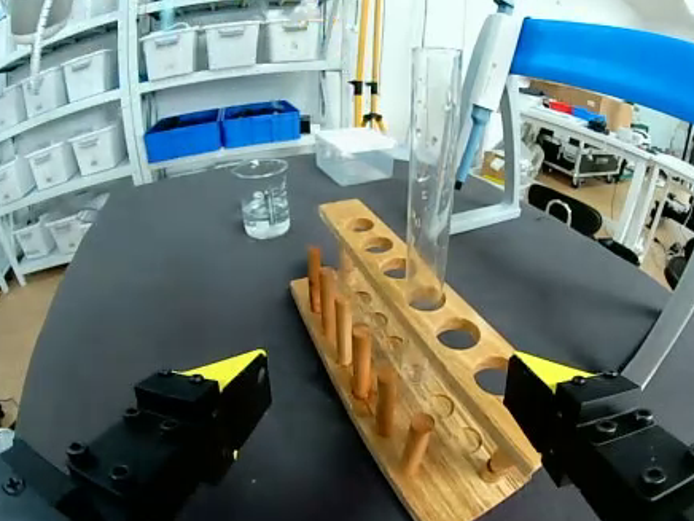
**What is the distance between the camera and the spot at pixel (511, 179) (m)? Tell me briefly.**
Looking through the camera, the spot at pixel (511, 179) is about 0.41 m away.

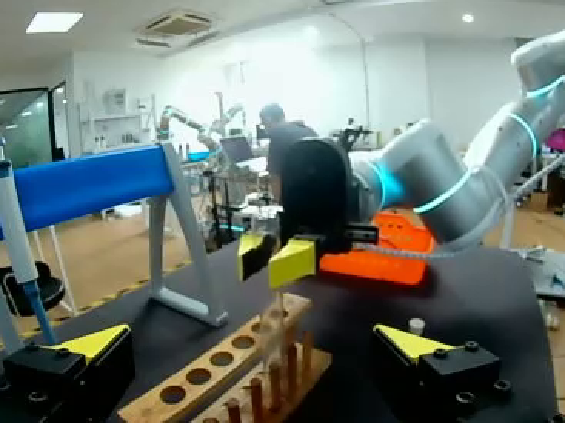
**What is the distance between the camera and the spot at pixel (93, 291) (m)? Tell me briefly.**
Looking through the camera, the spot at pixel (93, 291) is about 2.08 m away.

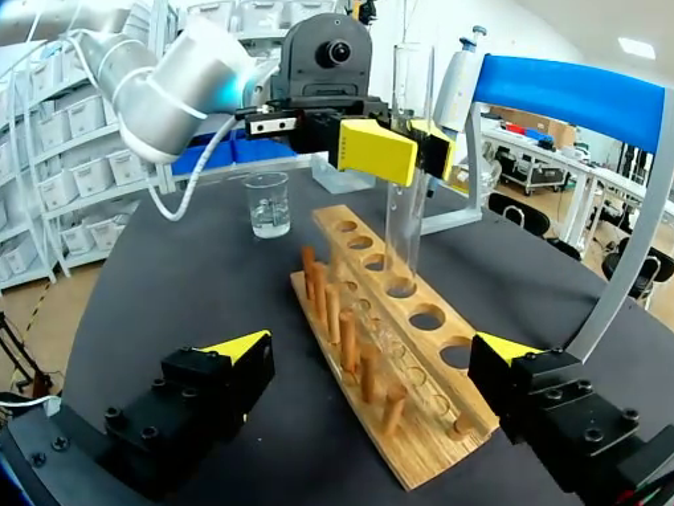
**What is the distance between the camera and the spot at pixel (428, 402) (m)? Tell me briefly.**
Looking through the camera, the spot at pixel (428, 402) is about 0.17 m away.

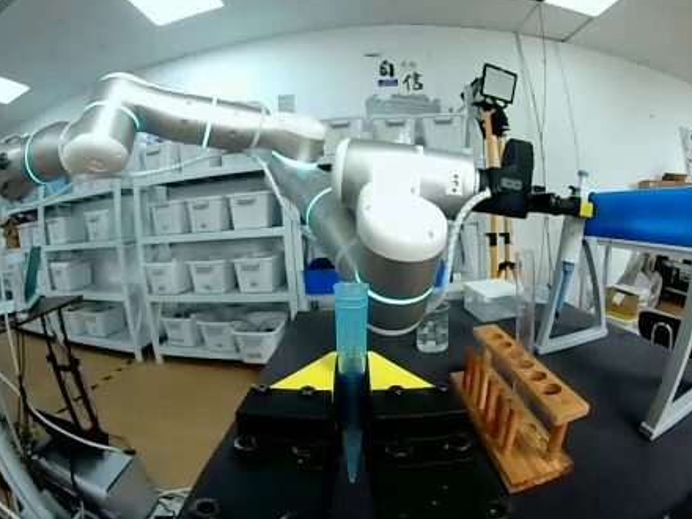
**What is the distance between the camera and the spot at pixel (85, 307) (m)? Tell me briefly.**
Looking through the camera, the spot at pixel (85, 307) is about 2.39 m away.

